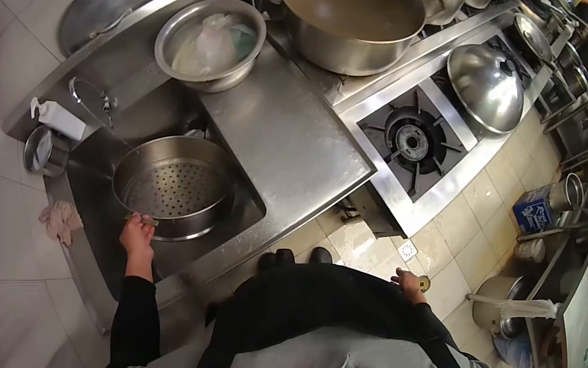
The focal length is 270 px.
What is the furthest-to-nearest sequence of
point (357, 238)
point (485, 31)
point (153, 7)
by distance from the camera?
point (357, 238), point (485, 31), point (153, 7)

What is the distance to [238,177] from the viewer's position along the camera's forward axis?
3.185 feet

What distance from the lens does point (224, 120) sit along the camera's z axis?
2.309 feet

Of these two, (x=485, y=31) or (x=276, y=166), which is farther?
(x=485, y=31)

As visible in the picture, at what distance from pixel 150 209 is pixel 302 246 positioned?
0.851 meters

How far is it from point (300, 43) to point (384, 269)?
49.58 inches

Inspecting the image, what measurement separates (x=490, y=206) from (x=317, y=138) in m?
1.560

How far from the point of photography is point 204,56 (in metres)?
0.624

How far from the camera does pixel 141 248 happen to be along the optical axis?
51.3 cm

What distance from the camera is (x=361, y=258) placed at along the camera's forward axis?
1469 mm

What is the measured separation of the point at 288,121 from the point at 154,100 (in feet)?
1.971

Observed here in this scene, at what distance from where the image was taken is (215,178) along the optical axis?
970 millimetres

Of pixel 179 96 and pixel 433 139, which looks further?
pixel 179 96

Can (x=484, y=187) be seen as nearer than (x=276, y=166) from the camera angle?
No

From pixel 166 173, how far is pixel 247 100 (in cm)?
47.7

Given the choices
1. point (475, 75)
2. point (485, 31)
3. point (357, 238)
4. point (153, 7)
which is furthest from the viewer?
point (357, 238)

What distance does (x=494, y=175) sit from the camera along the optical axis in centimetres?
156.6

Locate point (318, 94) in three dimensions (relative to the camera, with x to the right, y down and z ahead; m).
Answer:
(0.069, -0.248, 0.720)

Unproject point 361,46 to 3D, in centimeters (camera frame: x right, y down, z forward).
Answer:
(18.6, -36.3, 63.7)

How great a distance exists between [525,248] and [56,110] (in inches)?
100.66

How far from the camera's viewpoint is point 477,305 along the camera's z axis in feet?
4.175

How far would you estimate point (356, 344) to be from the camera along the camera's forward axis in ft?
0.745

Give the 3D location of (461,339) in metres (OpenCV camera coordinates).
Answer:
(1.103, 1.021, 1.294)
